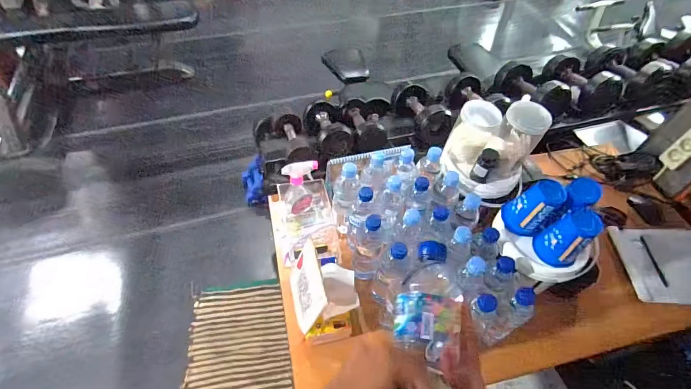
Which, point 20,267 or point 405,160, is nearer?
point 405,160

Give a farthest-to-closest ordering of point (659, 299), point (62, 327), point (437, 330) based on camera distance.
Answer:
point (62, 327)
point (659, 299)
point (437, 330)

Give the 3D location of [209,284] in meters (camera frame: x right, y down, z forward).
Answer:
(-0.751, 0.496, 1.972)

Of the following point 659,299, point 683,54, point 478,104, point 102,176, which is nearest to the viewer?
point 478,104

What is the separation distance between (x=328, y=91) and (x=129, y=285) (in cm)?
168.6

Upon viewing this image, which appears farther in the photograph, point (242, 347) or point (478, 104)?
point (242, 347)

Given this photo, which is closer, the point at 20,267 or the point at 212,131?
the point at 20,267

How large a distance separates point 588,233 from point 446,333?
508mm

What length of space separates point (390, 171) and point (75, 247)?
2.075 metres

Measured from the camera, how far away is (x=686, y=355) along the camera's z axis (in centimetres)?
163.4

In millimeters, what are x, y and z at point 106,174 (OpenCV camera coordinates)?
(-1533, -129, 2290)

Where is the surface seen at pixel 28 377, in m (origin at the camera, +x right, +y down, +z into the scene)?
(-1.322, 0.764, 1.492)

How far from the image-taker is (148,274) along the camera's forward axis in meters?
1.884

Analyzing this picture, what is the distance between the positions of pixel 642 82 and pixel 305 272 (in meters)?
1.501

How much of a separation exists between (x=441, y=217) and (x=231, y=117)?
2114 millimetres

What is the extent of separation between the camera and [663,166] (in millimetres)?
1254

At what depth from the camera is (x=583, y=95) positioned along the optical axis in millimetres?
1412

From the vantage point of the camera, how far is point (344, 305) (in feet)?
2.588

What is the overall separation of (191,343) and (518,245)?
4.687ft

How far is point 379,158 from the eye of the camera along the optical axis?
871 mm

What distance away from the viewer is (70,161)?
2.127 m

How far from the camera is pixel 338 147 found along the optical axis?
104.0cm

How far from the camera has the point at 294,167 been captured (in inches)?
35.86
